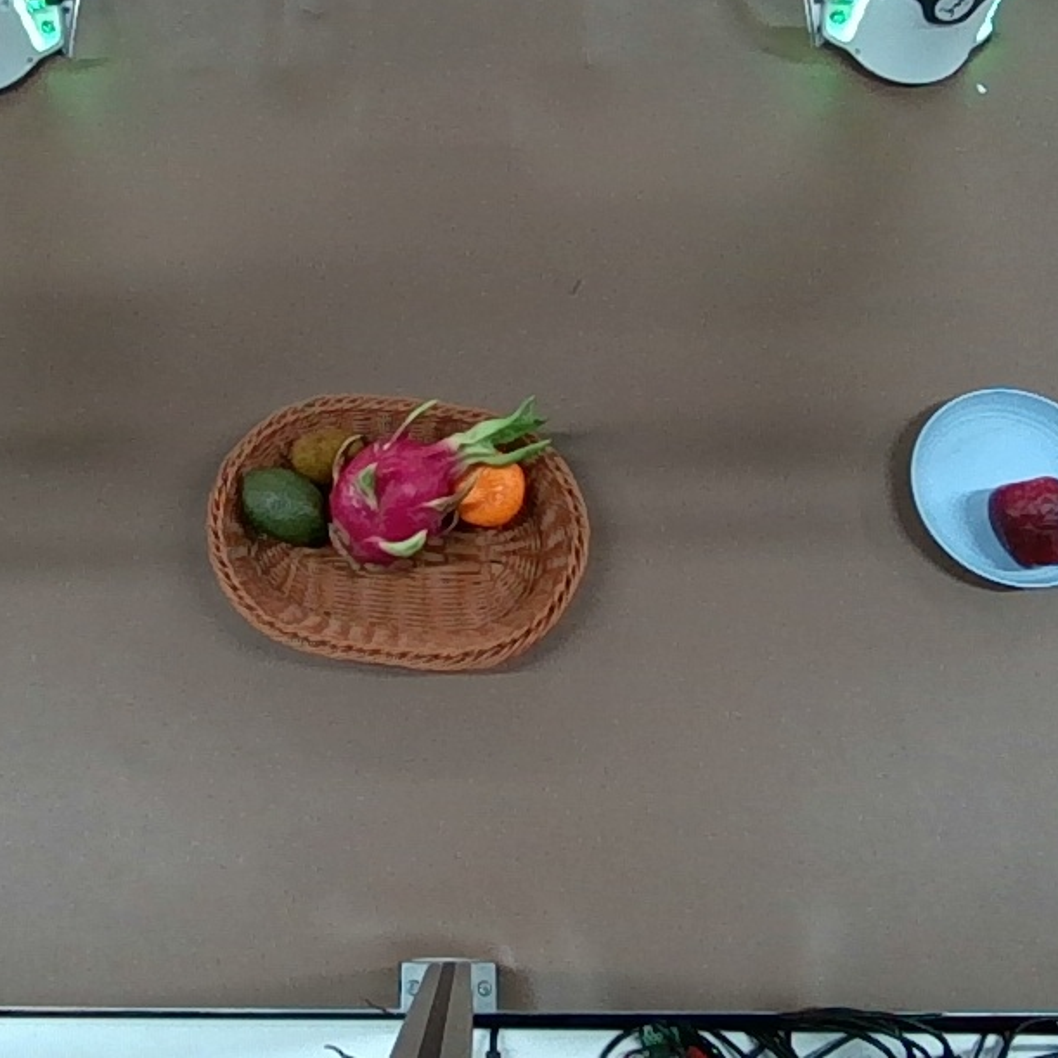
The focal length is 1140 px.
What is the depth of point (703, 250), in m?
1.21
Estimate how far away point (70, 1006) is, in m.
0.96
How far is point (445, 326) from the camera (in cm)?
118.4
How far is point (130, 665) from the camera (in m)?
1.07
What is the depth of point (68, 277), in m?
1.22
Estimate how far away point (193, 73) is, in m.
1.30
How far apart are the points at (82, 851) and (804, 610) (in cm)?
69.3
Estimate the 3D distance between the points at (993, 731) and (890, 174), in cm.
59.0
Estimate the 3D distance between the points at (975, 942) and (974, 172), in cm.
77.6
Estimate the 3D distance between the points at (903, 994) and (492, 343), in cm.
69.1
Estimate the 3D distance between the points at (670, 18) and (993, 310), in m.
0.49
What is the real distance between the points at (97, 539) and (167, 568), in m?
0.08
